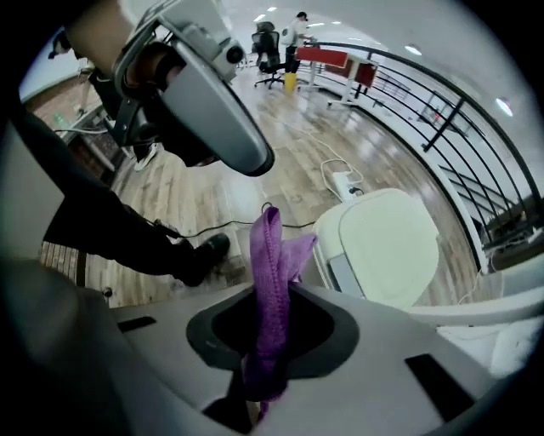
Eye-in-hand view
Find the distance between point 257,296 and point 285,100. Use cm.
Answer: approx 210.6 cm
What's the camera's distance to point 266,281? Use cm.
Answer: I'd estimate 9.5 cm.
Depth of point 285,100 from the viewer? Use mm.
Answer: Looks like 1369 mm.
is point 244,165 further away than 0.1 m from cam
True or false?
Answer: false
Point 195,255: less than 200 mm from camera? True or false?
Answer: false
